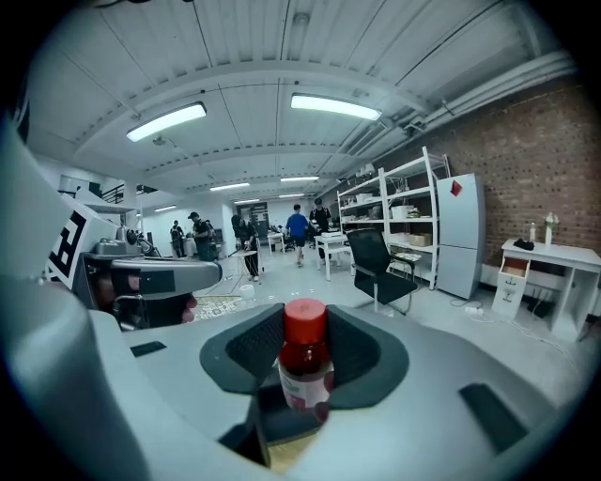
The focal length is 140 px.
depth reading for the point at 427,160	1.37 metres.
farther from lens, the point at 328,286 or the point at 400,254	The point at 328,286.
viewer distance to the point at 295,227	3.58 metres.
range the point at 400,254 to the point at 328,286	1.32 metres.
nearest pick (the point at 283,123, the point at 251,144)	The point at 283,123.
